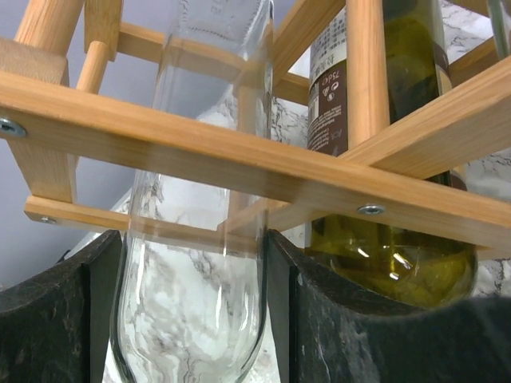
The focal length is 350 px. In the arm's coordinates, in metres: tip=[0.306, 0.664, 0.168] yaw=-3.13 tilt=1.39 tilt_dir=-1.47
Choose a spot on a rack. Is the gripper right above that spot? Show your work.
Rack: pixel (64, 124)
Going straight down, the gripper lands at: (194, 237)
Error right in the picture ≈ 0.011 m, after correcting for the viewing angle (in raw pixels, the point is left of the landing spot)
Error up in the picture ≈ -0.002 m
Picture right, in the arm's axes = (cos(yaw), sin(yaw)) = (cos(-3.13), sin(-3.13)) = (-1.000, -0.012)
Picture up, in the arm's axes = (-sin(yaw), cos(yaw)) = (0.012, -1.000)
Move = error right * picture right + error up * picture up = 0.011 * (-1.000, -0.012) + (-0.002) * (0.012, -1.000) = (-0.011, 0.002) m
Target = tip + move = (0.306, 0.664) + (-0.011, 0.002) = (0.295, 0.666) m
Length of the move = sqrt((-0.011)^2 + 0.002^2) = 0.011 m
Lined up (within 0.02 m)? 0.011 < 0.02, so yes
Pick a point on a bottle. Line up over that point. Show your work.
Bottle: pixel (417, 266)
Going straight down, the gripper lands at: (194, 237)
Error right in the picture ≈ 0.082 m
Error up in the picture ≈ -0.014 m
Picture right, in the arm's axes = (cos(yaw), sin(yaw)) = (cos(-3.13), sin(-3.13)) = (-1.000, -0.012)
Picture up, in the arm's axes = (-sin(yaw), cos(yaw)) = (0.012, -1.000)
Move = error right * picture right + error up * picture up = 0.082 * (-1.000, -0.012) + (-0.014) * (0.012, -1.000) = (-0.082, 0.013) m
Target = tip + move = (0.306, 0.664) + (-0.082, 0.013) = (0.224, 0.677) m
Length of the move = sqrt((-0.082)^2 + 0.013^2) = 0.083 m
Lined up before the move (within 0.02 m)? 0.083 >= 0.02, so no
